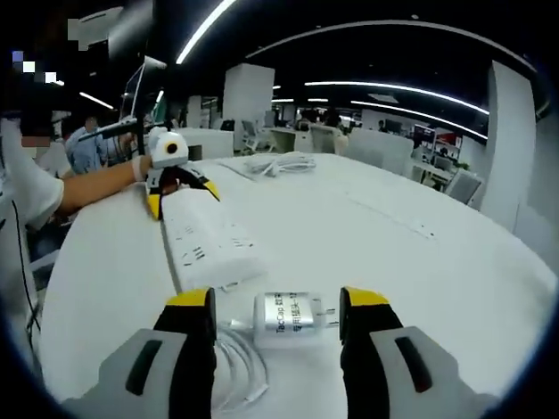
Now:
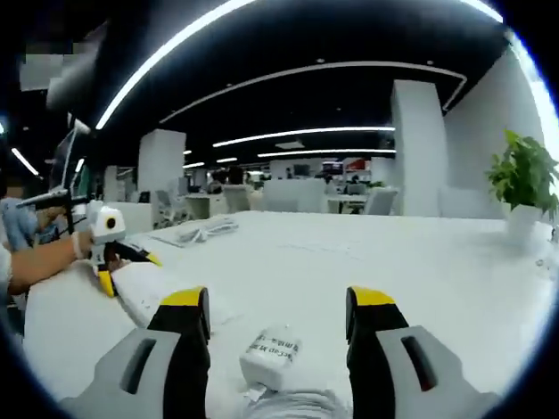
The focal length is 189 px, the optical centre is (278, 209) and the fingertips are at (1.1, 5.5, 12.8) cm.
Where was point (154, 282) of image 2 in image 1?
[200, 213]
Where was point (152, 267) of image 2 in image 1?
[206, 196]
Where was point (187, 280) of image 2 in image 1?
[240, 215]
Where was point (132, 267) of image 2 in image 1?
[184, 194]
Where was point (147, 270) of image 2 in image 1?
[199, 198]
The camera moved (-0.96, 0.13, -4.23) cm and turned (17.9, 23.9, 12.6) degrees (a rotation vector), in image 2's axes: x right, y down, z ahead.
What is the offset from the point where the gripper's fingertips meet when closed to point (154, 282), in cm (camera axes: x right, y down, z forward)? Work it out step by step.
Match in image 1: (200, 213)
Lens distortion: too large to triangulate
Estimated depth ≈ 20.4 cm
Right of the camera ≈ -16.9 cm
Down from the camera ≈ 9.9 cm
Offset = (right, down, depth) − fingertips = (-16.9, 9.9, 20.4) − (1.1, 5.5, 12.8) = (-18.0, 4.4, 7.6) cm
Would closing now pinch that exact spot? no
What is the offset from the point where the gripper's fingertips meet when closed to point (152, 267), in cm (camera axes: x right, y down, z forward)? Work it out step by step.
Match in image 1: (206, 196)
Lens distortion: too large to triangulate
Estimated depth ≈ 24.8 cm
Right of the camera ≈ -20.6 cm
Down from the camera ≈ 9.5 cm
Offset = (right, down, depth) − fingertips = (-20.6, 9.5, 24.8) − (1.1, 5.5, 12.8) = (-21.7, 4.0, 12.0) cm
Would closing now pinch that exact spot? no
